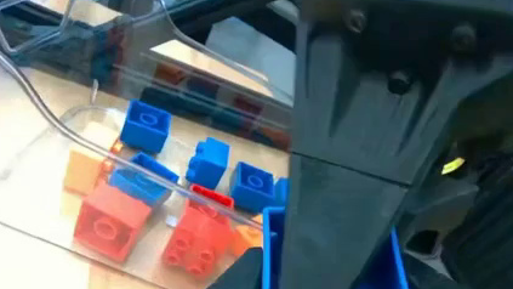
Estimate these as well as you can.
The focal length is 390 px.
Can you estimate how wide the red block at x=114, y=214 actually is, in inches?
The red block at x=114, y=214: about 1.3 inches.
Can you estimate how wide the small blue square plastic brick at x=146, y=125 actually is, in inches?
The small blue square plastic brick at x=146, y=125: about 1.2 inches.
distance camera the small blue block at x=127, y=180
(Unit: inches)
Looks like 8.5 inches.
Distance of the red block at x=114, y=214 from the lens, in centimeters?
Somewhere near 21.7 centimeters.
